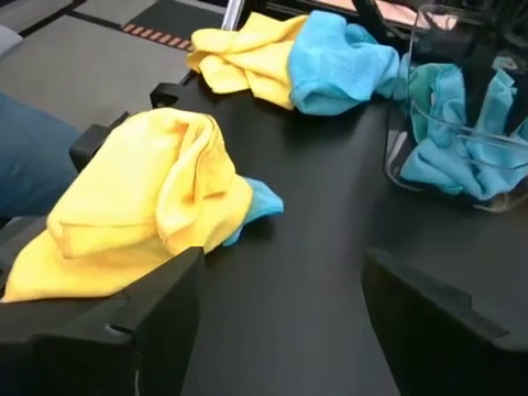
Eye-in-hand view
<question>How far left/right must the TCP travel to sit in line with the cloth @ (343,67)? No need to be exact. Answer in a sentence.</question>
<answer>To be in line with the cloth @ (343,67), the fingertips should slide 11 centimeters to the right.</answer>
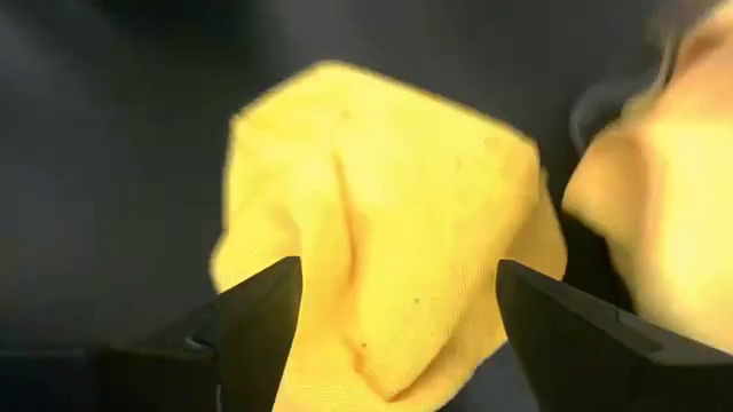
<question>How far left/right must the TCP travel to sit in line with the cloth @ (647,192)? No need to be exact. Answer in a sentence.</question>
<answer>To be in line with the cloth @ (647,192), the fingertips should slide 9 centimeters to the right.</answer>
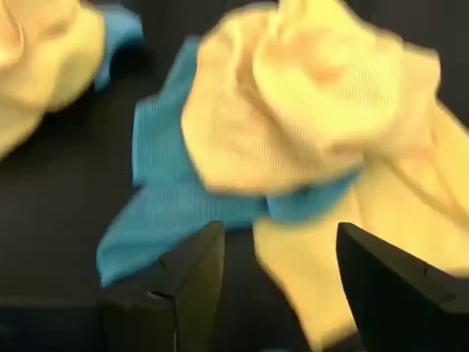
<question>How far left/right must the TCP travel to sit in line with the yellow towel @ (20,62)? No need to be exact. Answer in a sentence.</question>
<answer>To be in line with the yellow towel @ (20,62), the fingertips should slide 18 centimeters to the left.</answer>
